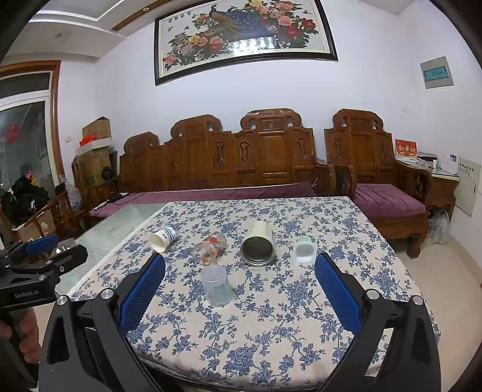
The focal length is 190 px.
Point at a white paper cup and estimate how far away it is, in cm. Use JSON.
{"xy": [166, 236], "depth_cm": 58.0}
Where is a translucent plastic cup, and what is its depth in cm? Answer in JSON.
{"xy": [213, 275], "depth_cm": 34.9}
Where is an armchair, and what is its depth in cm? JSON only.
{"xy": [390, 191], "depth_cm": 106.6}
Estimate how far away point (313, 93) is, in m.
1.319
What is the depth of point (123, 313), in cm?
5.8
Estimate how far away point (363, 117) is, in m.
1.245
